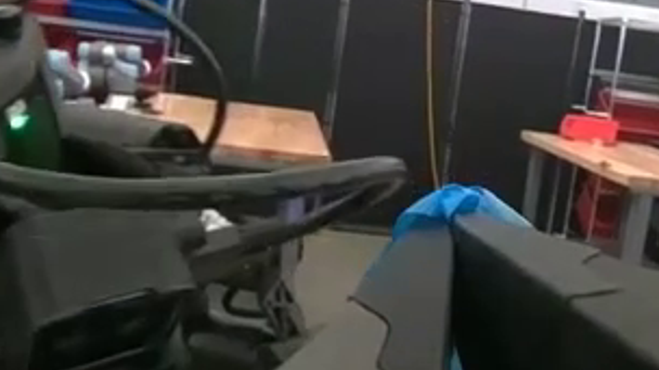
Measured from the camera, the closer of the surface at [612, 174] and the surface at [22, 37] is the surface at [22, 37].
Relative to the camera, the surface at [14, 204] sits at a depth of 0.23 m.
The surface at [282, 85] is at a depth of 4.59 m.
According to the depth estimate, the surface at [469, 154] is 4.73 m from the camera.
